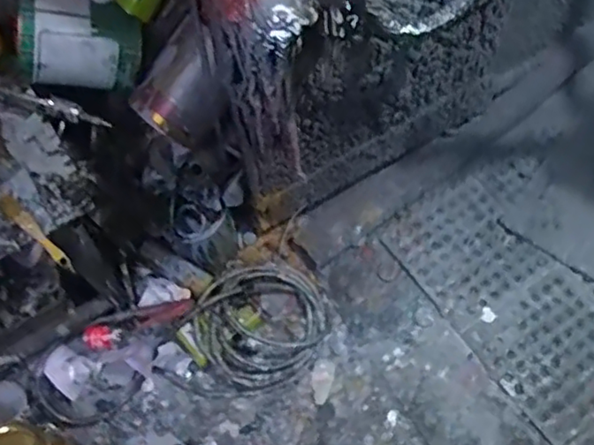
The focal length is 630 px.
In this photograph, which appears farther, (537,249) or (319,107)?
(537,249)

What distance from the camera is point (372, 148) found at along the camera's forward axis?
1605 millimetres

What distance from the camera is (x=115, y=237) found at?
1.442m

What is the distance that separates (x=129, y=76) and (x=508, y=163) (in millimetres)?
1062

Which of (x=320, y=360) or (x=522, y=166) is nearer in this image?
(x=320, y=360)

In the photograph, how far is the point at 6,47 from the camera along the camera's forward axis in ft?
4.246

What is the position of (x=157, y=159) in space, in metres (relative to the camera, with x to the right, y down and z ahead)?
(-0.311, -0.141, 1.416)

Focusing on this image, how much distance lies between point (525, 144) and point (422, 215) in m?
0.388

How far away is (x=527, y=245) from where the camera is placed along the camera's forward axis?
1.634 m

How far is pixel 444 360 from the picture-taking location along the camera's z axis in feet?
4.897

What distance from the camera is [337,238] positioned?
164.6 centimetres

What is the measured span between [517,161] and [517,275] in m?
0.364

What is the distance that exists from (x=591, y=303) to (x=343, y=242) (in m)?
0.629

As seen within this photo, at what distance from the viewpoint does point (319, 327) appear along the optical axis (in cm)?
152.1

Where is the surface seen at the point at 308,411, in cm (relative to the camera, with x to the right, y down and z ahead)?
(2.5, 43.3, 145.3)

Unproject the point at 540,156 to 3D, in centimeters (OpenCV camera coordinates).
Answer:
(68.9, -18.6, 179.0)

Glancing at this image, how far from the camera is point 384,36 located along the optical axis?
1221mm

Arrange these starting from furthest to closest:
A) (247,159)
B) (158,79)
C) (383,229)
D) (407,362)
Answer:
(383,229) → (407,362) → (247,159) → (158,79)

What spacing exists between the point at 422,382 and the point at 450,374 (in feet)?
0.290

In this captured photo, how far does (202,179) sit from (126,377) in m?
0.498

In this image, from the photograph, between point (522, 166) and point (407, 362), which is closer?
point (407, 362)

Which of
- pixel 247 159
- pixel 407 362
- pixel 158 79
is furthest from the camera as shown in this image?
pixel 407 362

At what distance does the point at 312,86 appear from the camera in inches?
46.48
